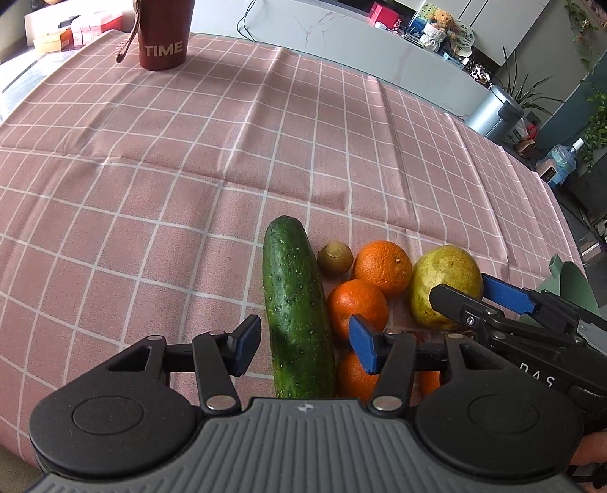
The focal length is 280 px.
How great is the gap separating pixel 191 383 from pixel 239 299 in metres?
0.066

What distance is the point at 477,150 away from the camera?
1.432 feet

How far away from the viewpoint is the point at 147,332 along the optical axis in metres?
0.157

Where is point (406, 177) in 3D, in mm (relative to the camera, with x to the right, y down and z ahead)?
(119, -89, 308)

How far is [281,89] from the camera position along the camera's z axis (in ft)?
1.061

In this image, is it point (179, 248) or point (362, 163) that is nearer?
point (179, 248)

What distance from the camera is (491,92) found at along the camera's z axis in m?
1.154

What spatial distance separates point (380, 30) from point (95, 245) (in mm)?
1638

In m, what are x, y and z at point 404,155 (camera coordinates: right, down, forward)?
(0.126, -0.125, 0.330)

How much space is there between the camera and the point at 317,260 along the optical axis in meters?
0.209

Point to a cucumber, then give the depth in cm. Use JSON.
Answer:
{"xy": [295, 303], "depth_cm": 16.3}

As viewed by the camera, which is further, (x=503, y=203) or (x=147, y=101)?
(x=503, y=203)

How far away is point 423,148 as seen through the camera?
1.180 ft

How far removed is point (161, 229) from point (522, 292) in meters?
0.278

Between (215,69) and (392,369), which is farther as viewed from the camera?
(215,69)

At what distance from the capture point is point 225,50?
1.137ft

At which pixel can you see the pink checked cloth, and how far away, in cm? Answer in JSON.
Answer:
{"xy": [189, 160], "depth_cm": 22.7}

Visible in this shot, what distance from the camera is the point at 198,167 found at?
22.5 cm

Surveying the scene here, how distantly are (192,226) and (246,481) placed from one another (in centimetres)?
18.9
